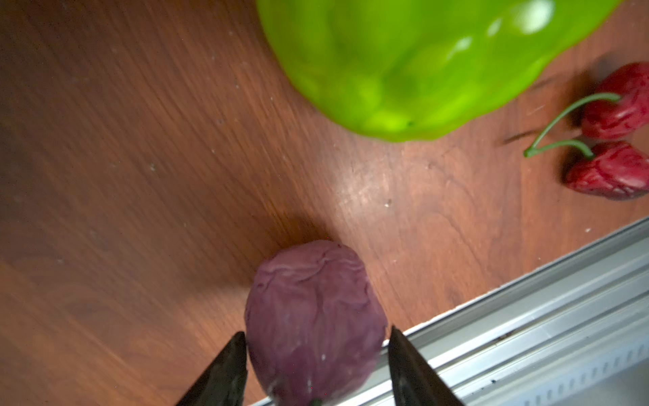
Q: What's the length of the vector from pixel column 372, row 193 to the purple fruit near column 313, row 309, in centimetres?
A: Around 5.6 centimetres, point to point.
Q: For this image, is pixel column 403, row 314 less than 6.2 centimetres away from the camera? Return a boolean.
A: False
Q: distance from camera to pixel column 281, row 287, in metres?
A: It's about 0.083 metres away.
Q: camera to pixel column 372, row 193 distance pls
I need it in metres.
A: It's 0.108 metres away.
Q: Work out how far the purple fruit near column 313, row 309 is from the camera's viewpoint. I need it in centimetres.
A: Somewhere near 7.8 centimetres.
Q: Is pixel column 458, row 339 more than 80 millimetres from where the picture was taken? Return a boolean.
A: True
